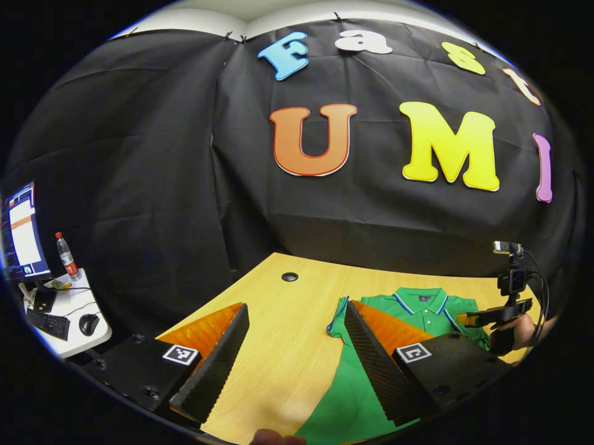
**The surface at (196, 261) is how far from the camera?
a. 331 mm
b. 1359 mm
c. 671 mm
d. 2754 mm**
c

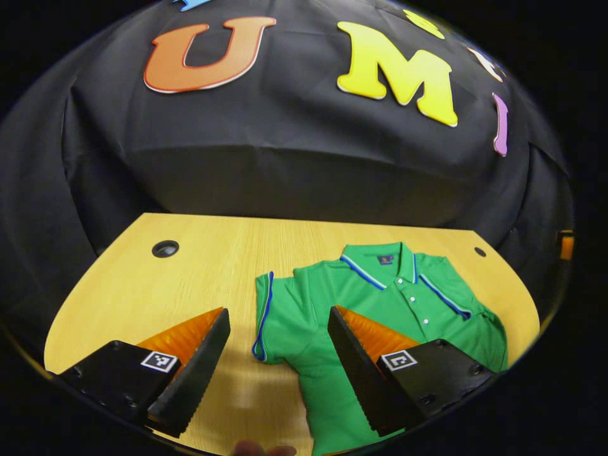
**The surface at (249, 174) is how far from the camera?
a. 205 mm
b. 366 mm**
b

